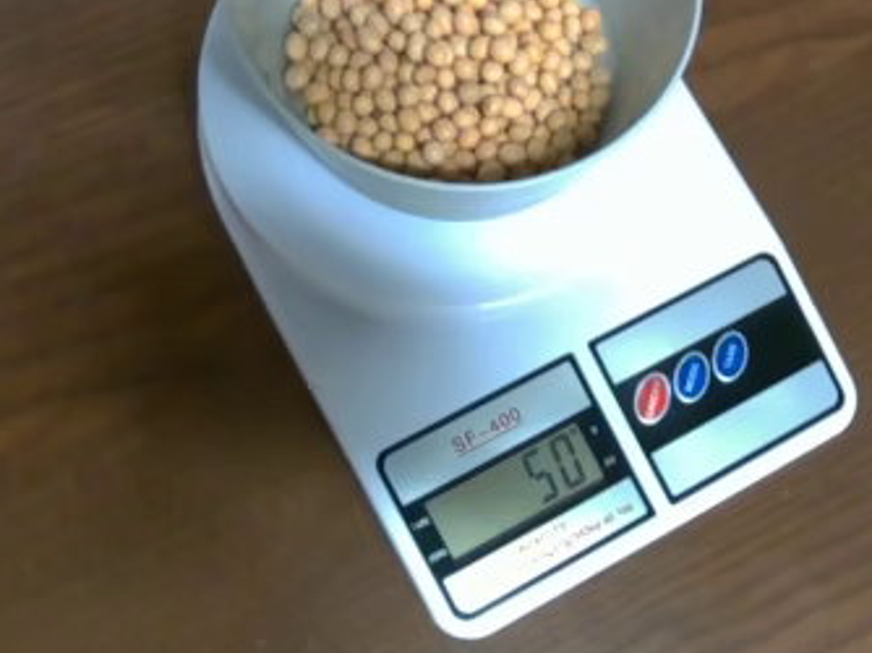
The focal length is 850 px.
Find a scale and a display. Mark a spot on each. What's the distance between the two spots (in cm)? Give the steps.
Scale: pixel (560, 414), depth ~ 25.5 cm
Display: pixel (541, 479), depth ~ 25.3 cm
Offset across the image ~ 2.0 cm
Depth offset = 25.5 - 25.3 = 0.2 cm
Total distance = sqrt(offset across the image**2 + depth offset**2) = sqrt(2.0**2 + 0.2**2) = 2.0 cm
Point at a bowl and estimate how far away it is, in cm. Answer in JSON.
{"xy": [659, 14], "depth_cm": 22.6}
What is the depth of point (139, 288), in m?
0.271
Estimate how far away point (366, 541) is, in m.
0.264
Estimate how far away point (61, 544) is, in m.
0.256
